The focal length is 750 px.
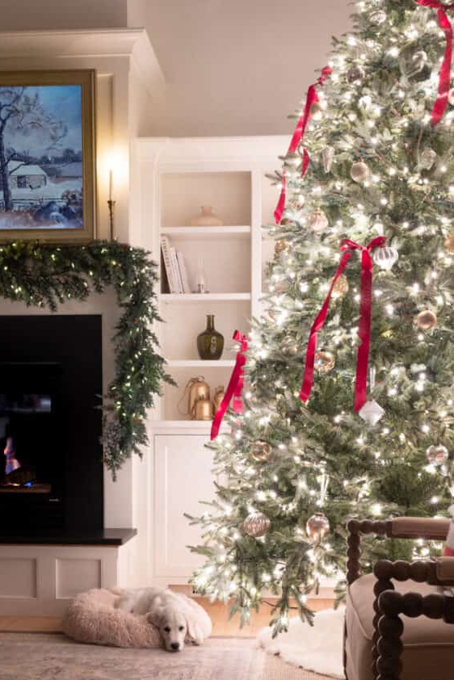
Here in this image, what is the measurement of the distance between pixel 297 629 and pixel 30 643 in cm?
115

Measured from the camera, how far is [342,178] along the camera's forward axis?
276cm

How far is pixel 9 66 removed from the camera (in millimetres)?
3946

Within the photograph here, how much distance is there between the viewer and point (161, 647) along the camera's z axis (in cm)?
309

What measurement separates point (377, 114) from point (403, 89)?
0.12 m

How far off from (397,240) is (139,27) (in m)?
1.98

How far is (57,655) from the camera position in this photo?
2982 mm

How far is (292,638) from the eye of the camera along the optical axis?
3153 mm

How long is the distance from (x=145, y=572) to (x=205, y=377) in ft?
3.73

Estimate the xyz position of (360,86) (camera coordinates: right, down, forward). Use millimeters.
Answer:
(484, -919, 2756)

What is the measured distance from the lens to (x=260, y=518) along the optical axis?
2.55m

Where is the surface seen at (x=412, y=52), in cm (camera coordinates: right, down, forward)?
(65, -101, 267)

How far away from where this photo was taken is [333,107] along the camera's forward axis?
284 cm

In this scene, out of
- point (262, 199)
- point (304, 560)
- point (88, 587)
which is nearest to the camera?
point (304, 560)

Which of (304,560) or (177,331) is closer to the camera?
(304,560)

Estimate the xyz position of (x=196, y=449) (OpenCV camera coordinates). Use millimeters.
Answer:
(-161, 583, 3996)

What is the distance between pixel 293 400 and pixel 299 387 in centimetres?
7

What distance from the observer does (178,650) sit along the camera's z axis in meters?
3.03

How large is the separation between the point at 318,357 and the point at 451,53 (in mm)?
1134

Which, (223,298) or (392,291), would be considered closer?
(392,291)

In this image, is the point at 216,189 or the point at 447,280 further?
the point at 216,189

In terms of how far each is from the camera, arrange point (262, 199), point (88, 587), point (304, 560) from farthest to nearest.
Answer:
point (262, 199) → point (88, 587) → point (304, 560)

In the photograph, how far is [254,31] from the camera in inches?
175
